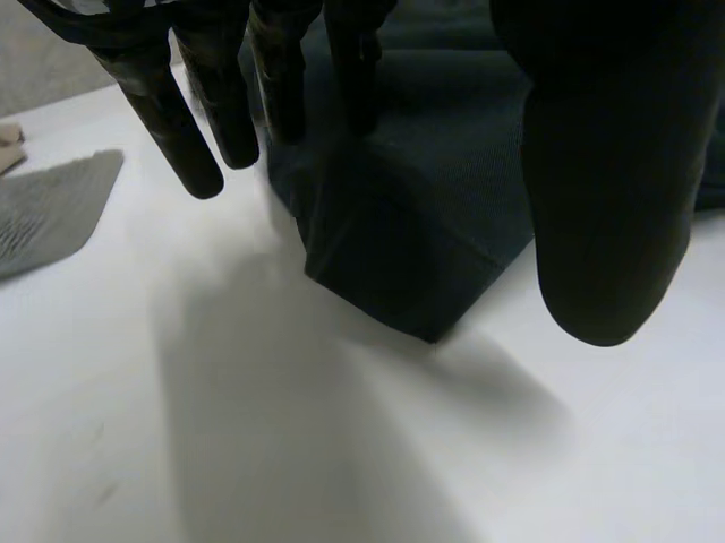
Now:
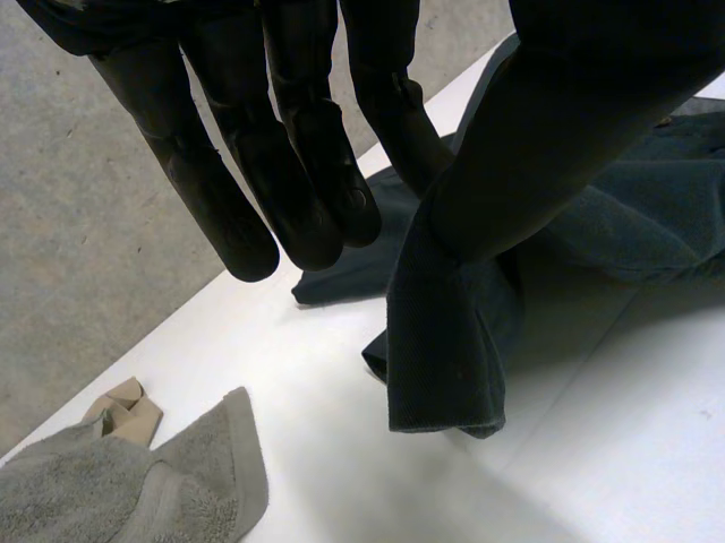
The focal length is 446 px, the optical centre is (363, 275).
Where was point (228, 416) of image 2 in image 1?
[88, 169]
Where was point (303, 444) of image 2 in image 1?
[149, 206]
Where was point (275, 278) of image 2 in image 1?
hidden
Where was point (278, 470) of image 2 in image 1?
[110, 221]
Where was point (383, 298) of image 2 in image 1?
hidden
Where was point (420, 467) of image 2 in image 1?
[253, 244]
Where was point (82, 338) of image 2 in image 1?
out of view
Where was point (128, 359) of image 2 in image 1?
[25, 117]
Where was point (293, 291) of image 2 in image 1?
hidden
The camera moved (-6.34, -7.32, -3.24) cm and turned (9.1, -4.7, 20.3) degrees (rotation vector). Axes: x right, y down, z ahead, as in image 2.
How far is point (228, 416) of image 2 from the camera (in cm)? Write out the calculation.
In image 1: (88, 169)
Lens distortion: small
With the camera's turn undone = (88, 169) rotated by (-9.1, 4.7, -20.3) degrees = (131, 333)
Shift in x = 131 - 228 = -97 px
Pixels from centre = 131 - 363 = -232 px
Depth = (focal length * move right - pixels from centre * move ahead) / shift = (446 * (-6.34) - (-232) * (-3.24)) / (-97) = (-2827.64 - 751.68) / (-97) = -3579.32 / (-97) = 36.9 cm
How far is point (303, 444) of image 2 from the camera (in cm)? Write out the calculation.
In image 1: (149, 206)
Lens distortion: small
With the camera's turn undone = (149, 206) rotated by (-9.1, 4.7, -20.3) degrees = (194, 346)
Shift in x = 194 - 303 = -109 px
Pixels from centre = 194 - 363 = -169 px
Depth = (focal length * move right - pixels from centre * move ahead) / shift = (446 * (-6.34) - (-169) * (-3.24)) / (-109) = (-2827.64 - 547.56) / (-109) = -3375.2 / (-109) = 31.0 cm
